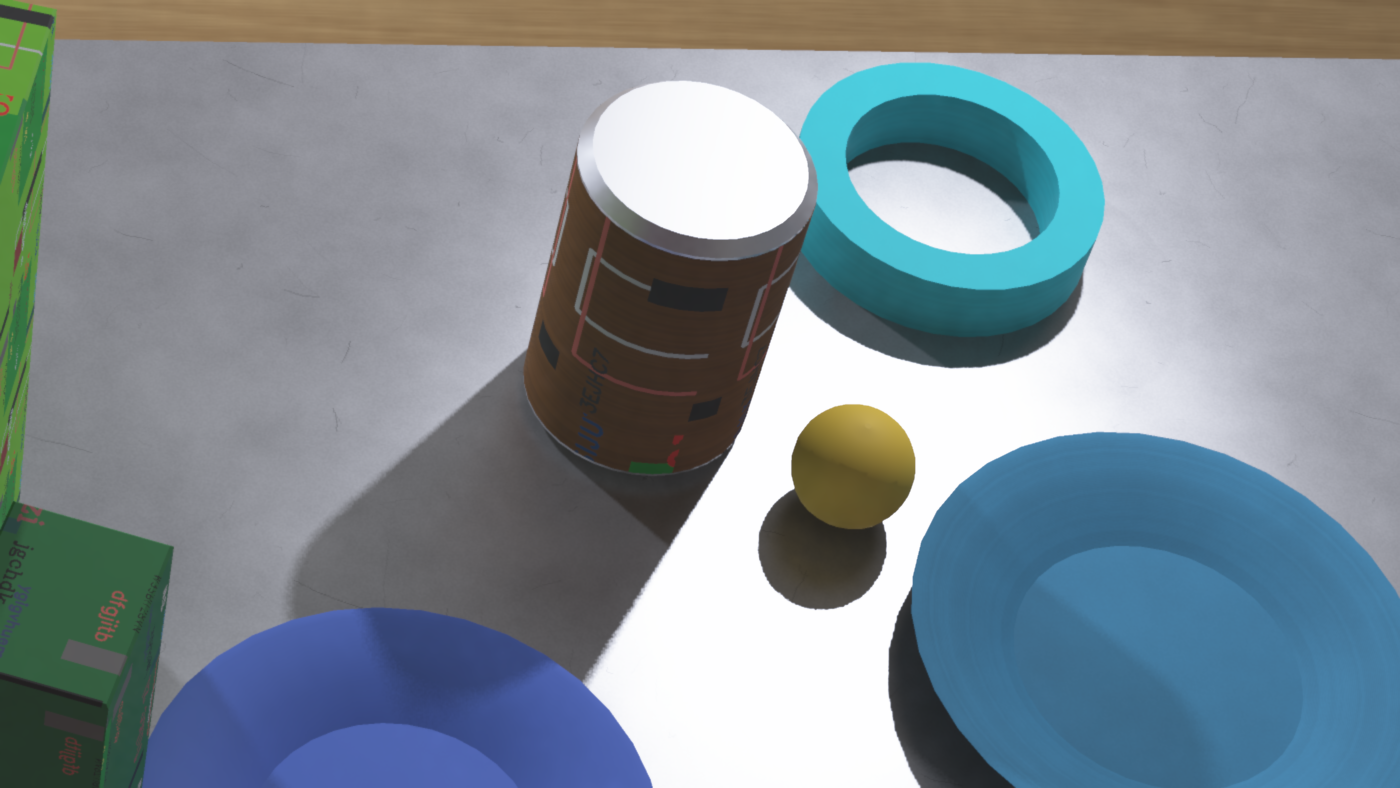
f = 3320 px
Tell me if the can at (667, 276) is farther away than pixel (846, 162). Yes or no?
Answer:
no
Tell me if pixel (862, 39) is farther away than the ball at (853, 466). Yes or no?
Answer:
yes
Between the plate at (1156, 623) and the can at (667, 276), how far is it? I need it in centimetres. Spell it out.
Answer:
twenty centimetres
How distant is pixel (846, 162) from the ball at (853, 466)? I need it in centimetres. Spell it out.
Answer:
seventeen centimetres
